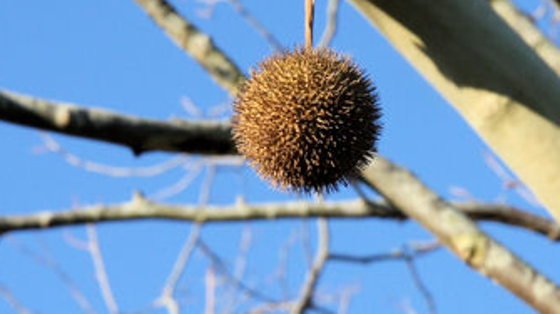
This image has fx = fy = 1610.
I'm about to grab the spiky seed pod at pixel column 306, row 119. How wide is it? Round it. Answer: Around 3 cm, I'd say.
Looking at this photo, what's the depth of the spiky seed pod at pixel column 306, row 119? Round it. Answer: Close to 32 cm.
